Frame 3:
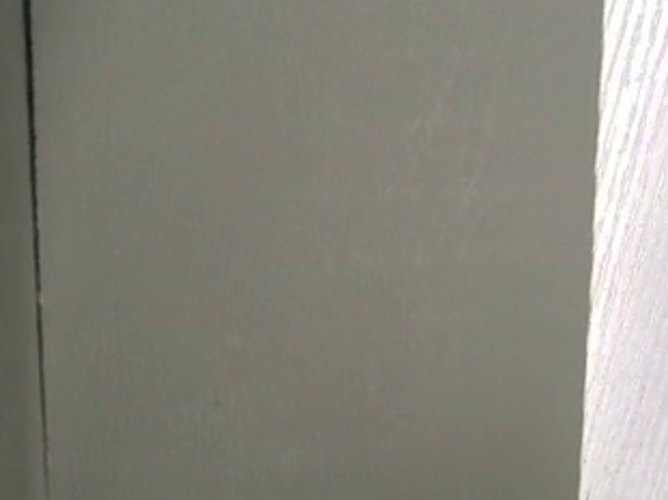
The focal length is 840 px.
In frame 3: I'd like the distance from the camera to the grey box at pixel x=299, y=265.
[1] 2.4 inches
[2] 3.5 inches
1
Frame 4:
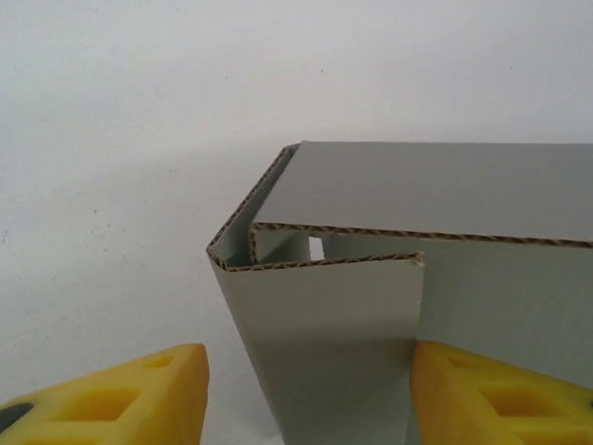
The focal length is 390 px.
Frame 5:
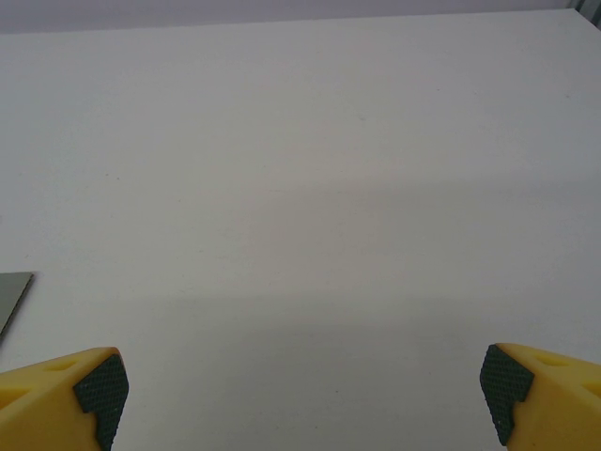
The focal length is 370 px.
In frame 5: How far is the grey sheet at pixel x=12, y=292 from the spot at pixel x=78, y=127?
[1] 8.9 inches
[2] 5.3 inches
2
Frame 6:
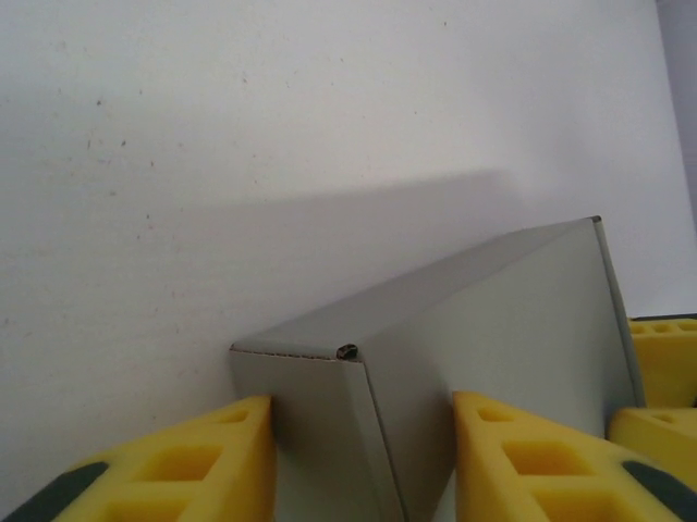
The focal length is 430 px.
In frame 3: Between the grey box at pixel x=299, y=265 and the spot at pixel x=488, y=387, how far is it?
0.7 inches
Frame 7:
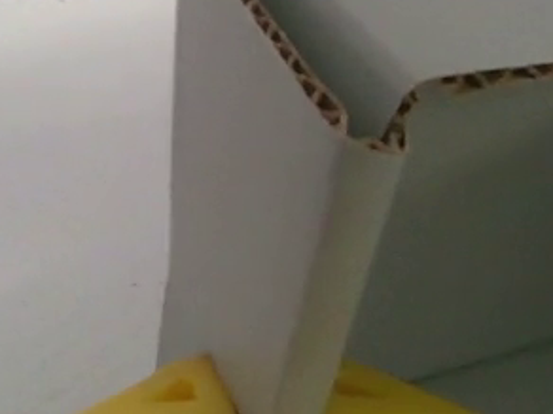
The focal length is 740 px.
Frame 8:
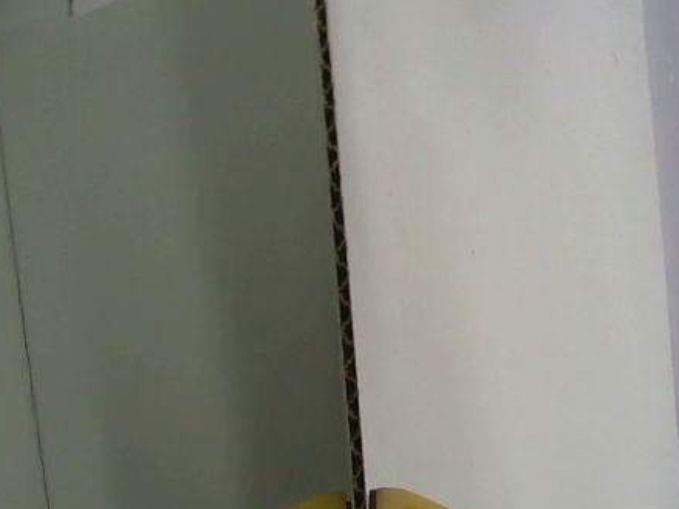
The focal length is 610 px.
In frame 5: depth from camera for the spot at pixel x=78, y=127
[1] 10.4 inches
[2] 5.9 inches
1
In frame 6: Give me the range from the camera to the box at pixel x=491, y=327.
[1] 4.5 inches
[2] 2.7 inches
1
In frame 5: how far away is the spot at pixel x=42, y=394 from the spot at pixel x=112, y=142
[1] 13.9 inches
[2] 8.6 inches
2
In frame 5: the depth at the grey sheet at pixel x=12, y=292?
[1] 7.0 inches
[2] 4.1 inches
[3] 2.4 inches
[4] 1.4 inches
1
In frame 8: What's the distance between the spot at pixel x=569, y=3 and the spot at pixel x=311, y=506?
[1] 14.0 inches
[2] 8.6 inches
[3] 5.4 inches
1
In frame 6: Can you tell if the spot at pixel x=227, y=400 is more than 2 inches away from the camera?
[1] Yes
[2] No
1
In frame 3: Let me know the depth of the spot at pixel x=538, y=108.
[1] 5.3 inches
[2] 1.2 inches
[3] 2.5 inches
3
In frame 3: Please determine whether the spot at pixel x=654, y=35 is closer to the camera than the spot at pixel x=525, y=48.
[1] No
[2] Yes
1
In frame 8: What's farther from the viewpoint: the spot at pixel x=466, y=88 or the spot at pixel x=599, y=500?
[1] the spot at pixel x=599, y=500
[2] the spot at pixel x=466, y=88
1
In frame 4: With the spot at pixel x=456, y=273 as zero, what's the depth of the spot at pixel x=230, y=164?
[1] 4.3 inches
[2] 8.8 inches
1
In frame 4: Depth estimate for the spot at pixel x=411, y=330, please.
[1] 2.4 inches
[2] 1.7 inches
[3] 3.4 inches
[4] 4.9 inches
3
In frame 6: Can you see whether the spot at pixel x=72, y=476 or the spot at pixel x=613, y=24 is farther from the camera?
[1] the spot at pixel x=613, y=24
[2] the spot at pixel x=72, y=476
1
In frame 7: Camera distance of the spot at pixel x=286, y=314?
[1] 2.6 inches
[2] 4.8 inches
1
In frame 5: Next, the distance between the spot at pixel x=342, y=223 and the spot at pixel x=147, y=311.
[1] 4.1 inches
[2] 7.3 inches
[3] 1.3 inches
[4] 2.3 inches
1
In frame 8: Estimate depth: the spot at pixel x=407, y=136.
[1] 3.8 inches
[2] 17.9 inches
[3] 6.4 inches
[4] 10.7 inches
4
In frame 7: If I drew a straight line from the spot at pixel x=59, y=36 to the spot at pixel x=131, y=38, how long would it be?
0.8 inches
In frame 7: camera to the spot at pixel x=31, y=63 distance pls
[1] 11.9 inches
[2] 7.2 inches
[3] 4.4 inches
2
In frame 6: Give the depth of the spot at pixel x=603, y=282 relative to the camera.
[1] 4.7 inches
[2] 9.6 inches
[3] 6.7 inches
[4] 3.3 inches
3
